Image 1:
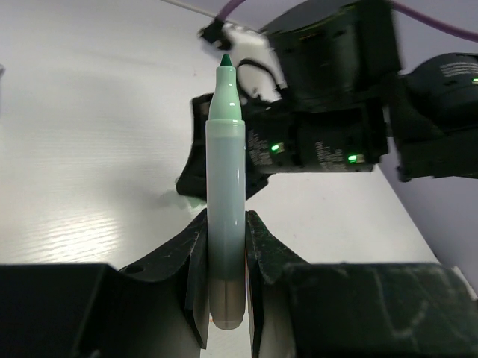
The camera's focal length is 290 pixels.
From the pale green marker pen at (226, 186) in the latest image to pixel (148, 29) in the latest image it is 0.484 m.
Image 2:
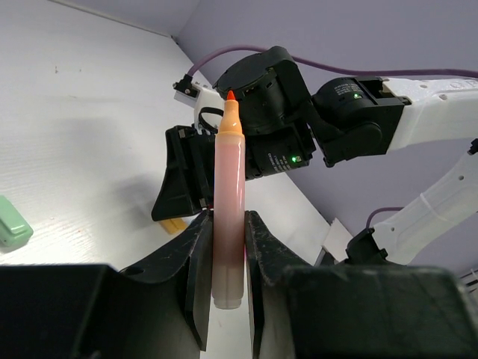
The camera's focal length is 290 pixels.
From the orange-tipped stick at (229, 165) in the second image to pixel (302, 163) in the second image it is 0.177 m.
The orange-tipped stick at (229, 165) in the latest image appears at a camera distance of 0.130 m.
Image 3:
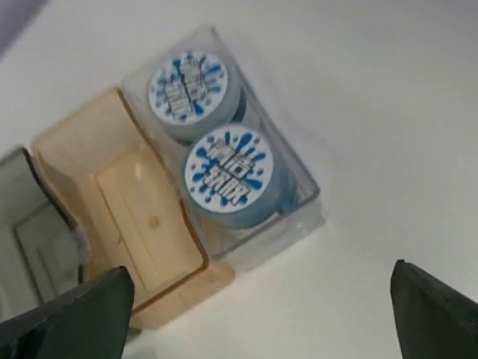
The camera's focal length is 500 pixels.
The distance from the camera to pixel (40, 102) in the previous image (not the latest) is 0.371 m.
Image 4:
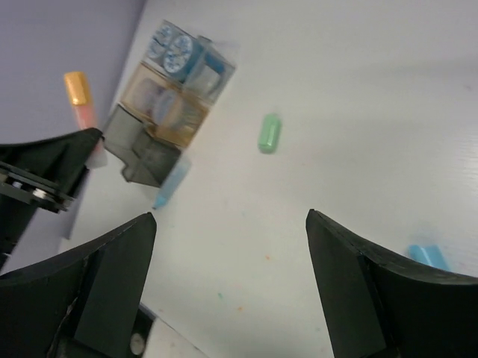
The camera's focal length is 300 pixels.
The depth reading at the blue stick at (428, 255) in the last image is 0.239 m.
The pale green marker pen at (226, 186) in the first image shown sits 0.102 m from the camera.
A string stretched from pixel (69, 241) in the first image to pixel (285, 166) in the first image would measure 0.202 m.
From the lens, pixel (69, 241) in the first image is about 0.260 m away.
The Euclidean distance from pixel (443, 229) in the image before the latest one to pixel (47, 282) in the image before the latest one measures 0.301 m.
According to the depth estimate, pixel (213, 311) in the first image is 0.092 m from the camera.
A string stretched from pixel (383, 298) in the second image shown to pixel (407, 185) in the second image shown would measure 0.802 m.
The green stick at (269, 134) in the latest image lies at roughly 0.363 m from the camera.
